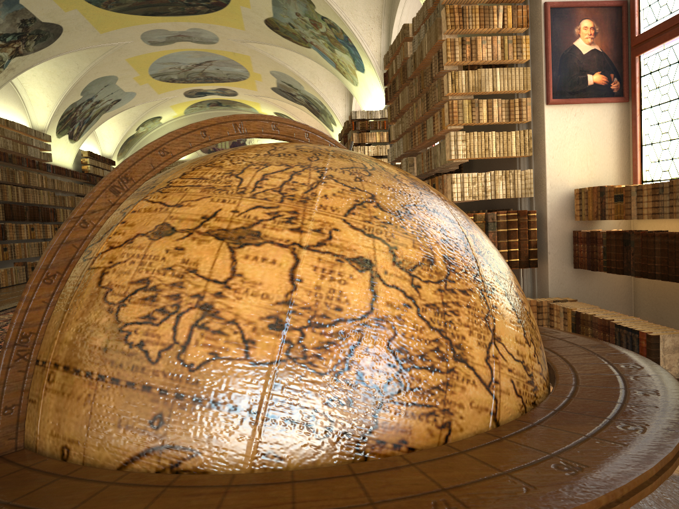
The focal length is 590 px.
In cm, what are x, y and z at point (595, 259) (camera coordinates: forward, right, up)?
(556, 242, 6)

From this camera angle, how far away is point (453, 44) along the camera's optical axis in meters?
5.79

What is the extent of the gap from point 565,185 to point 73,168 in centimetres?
2292

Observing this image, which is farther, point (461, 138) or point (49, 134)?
point (49, 134)

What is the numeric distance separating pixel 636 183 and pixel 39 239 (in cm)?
1998

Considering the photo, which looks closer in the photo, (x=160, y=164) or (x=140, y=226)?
(x=140, y=226)

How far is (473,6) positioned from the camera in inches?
227

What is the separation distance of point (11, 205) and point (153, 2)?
282 inches

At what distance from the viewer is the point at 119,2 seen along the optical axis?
617 inches

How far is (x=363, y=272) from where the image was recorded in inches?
28.2

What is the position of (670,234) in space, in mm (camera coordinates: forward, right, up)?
(4480, 2524, 239)

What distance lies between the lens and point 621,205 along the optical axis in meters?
5.10

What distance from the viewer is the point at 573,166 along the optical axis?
5972 millimetres

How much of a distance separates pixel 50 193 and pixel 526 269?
724 inches

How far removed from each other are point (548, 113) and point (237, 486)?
6022 mm

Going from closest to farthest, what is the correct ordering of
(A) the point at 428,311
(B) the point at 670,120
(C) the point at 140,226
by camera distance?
(A) the point at 428,311, (C) the point at 140,226, (B) the point at 670,120

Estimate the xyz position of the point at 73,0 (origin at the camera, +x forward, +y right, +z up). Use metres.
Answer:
(14.89, -6.73, 6.72)

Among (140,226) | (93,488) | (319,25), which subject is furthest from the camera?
(319,25)

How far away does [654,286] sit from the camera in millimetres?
5766

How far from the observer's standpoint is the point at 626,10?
5870 millimetres

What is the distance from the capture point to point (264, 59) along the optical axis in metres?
20.2

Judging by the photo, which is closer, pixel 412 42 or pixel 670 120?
pixel 670 120

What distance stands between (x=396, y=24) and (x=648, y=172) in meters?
8.74
